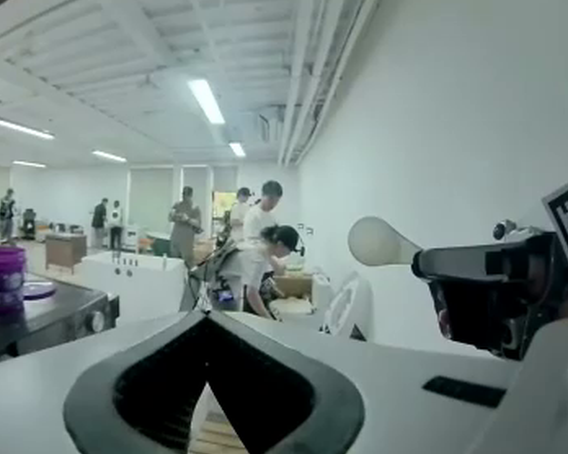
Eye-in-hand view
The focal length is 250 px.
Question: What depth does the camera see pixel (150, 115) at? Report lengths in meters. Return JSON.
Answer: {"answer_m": 3.21}

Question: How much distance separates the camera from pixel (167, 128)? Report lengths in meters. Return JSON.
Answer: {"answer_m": 3.92}

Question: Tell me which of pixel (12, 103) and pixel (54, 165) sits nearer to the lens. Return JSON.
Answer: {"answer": "pixel (12, 103)"}

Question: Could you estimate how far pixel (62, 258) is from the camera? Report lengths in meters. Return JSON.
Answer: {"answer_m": 3.40}

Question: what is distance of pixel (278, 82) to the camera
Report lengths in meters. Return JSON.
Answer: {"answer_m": 2.62}

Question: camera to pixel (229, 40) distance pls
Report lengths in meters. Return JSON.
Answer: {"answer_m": 1.74}

